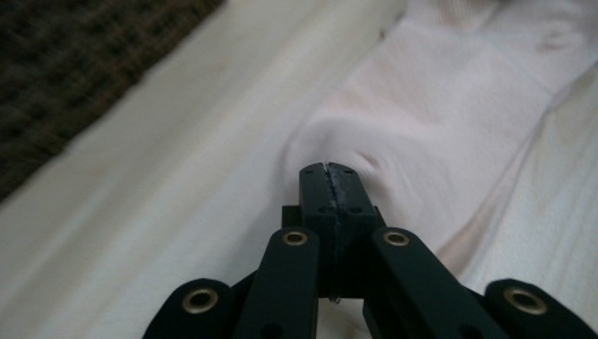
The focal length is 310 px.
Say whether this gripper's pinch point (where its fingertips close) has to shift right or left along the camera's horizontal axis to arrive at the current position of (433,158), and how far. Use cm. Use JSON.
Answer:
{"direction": "right", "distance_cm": 4.5}

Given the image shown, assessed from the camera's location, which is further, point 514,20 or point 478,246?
point 514,20

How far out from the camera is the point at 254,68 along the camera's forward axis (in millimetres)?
168

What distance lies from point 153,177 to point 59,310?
6.0 centimetres

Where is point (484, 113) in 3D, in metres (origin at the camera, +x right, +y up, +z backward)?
(0.085, 0.026, -0.140)

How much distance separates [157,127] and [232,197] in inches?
2.16

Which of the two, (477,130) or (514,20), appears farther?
(514,20)

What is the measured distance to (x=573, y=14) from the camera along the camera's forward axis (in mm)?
162

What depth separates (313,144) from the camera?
0.442 ft

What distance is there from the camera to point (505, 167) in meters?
0.137

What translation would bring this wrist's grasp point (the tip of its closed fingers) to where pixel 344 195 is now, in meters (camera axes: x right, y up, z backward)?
(0.004, 0.000, 0.025)

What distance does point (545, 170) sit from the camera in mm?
137

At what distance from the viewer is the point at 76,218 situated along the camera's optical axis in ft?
0.424

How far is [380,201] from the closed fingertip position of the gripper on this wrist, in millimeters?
20

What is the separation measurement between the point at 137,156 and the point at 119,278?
5.5cm

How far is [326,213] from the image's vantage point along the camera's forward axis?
3.17 inches

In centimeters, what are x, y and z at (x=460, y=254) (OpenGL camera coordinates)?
(6.4, -3.4, -12.0)

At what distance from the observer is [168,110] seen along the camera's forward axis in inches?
6.12

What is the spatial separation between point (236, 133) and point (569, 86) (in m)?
0.172

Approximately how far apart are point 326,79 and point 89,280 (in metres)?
0.140

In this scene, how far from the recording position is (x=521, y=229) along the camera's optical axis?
12.5cm

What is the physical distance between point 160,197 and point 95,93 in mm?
59

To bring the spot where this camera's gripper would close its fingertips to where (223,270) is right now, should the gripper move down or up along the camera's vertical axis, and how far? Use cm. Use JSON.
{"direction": "down", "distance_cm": 3.2}

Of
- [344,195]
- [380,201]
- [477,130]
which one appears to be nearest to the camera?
[344,195]

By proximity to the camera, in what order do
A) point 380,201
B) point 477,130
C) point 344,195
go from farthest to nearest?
point 477,130 → point 380,201 → point 344,195

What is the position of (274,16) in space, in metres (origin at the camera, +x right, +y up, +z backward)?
(-0.015, 0.095, -0.188)

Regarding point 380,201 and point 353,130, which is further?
point 353,130
